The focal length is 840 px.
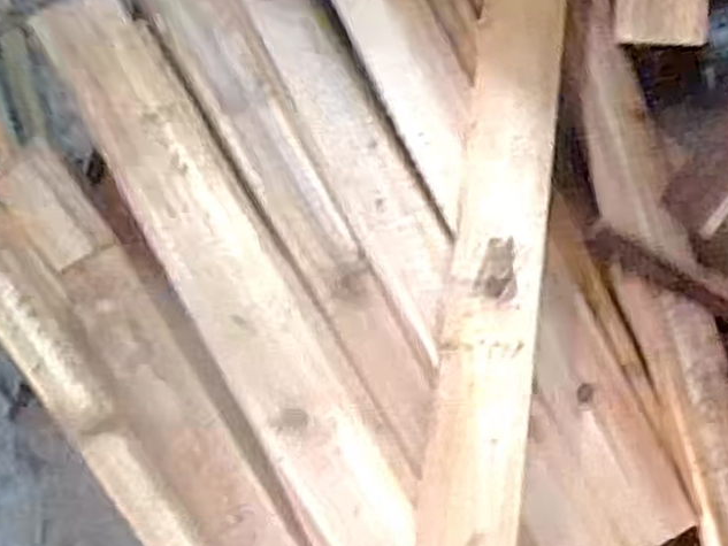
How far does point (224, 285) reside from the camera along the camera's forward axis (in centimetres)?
50.1

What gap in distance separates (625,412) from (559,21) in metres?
0.25

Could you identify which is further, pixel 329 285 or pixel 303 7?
pixel 303 7

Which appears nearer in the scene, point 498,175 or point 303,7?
point 498,175

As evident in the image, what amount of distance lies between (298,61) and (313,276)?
14.0cm

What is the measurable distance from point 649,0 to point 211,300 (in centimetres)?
33.8

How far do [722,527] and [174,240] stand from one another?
36.3cm

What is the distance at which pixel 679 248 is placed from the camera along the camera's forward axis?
0.53m

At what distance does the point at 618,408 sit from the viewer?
49.5 centimetres

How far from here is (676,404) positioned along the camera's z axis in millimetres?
500

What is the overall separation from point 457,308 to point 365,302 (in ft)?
0.22

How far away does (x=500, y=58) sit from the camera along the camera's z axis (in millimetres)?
527

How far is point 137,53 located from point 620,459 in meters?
0.38

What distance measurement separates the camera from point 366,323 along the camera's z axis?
0.51m

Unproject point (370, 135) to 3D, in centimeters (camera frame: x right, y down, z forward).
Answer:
(0.8, -8.6, 55.1)

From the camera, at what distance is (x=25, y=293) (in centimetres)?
61.7

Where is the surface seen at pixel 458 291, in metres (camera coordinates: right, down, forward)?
(0.054, 0.010, 0.474)

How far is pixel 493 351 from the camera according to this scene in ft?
1.49

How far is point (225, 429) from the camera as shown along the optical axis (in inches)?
21.57

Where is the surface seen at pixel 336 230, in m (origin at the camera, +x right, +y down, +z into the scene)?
(-0.013, -0.025, 0.536)
